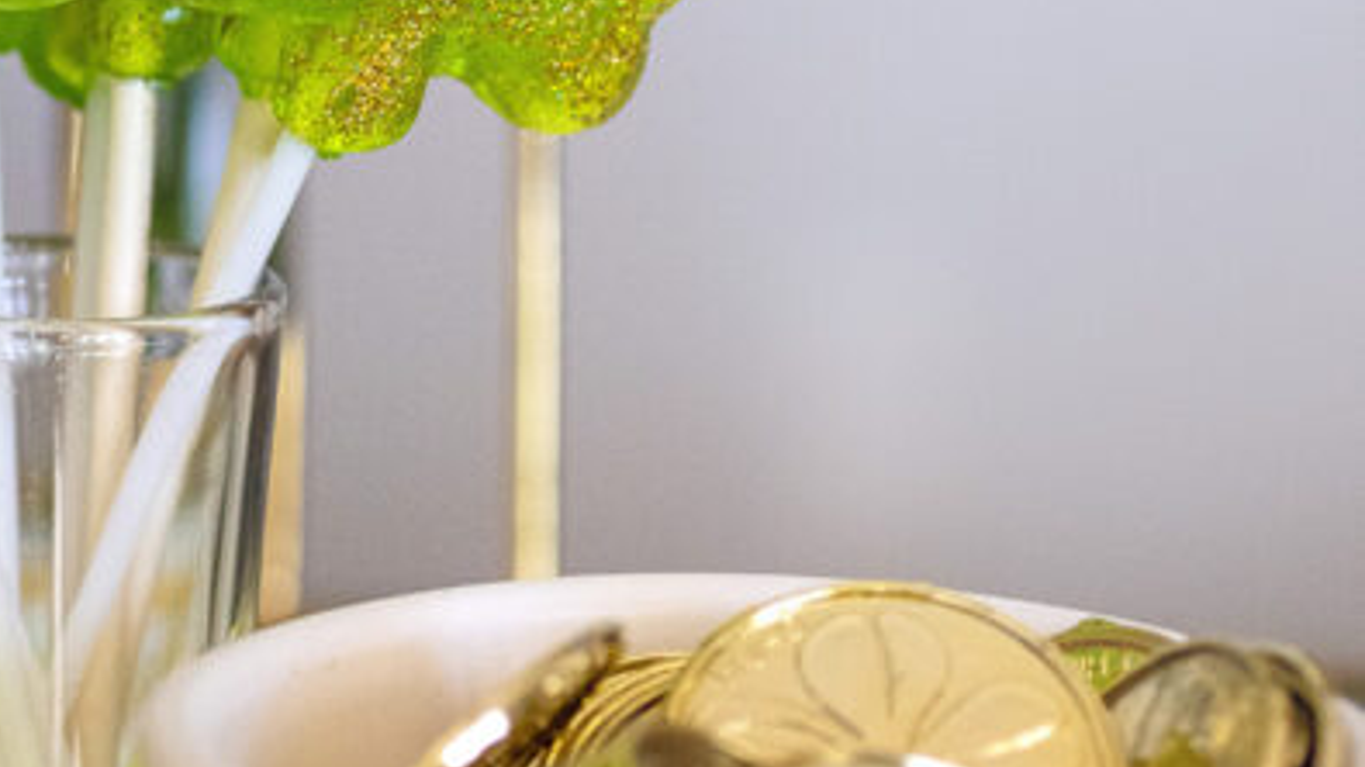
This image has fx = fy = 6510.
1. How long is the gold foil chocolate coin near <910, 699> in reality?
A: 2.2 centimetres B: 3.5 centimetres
B: 3.5 centimetres
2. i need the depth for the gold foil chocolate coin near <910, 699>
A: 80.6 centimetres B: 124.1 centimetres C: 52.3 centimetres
C: 52.3 centimetres
